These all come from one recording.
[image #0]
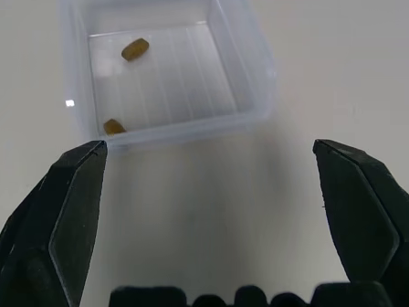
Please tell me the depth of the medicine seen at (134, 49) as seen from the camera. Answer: 0.205 m
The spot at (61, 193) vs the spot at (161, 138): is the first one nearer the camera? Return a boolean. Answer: True
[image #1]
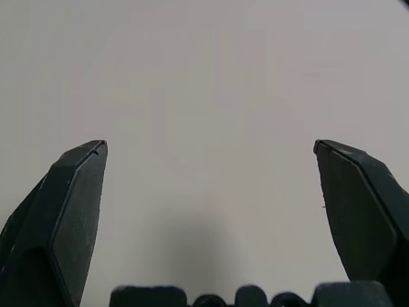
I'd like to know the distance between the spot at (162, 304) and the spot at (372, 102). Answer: 0.241 m
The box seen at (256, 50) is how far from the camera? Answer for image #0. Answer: 0.213 m
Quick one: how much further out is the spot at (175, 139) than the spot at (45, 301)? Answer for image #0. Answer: 0.109 m
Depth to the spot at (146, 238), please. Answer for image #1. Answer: 0.173 m
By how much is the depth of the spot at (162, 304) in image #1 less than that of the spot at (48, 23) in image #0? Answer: 0.161 m
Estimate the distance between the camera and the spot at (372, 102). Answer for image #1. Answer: 0.258 m
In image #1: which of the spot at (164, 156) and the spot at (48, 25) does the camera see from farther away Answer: The spot at (48, 25)
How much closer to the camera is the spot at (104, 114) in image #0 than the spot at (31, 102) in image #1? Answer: 0.035 m
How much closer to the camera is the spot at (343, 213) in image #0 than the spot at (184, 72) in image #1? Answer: 0.157 m
